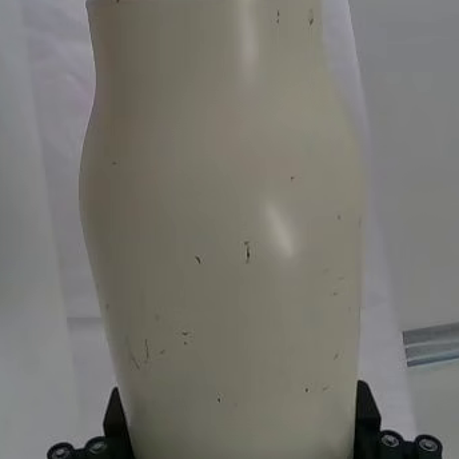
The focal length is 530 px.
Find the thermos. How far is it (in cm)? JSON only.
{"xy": [224, 236], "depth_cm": 11.0}
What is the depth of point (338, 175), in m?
0.12
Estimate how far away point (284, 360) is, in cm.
12.6
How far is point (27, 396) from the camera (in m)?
0.33
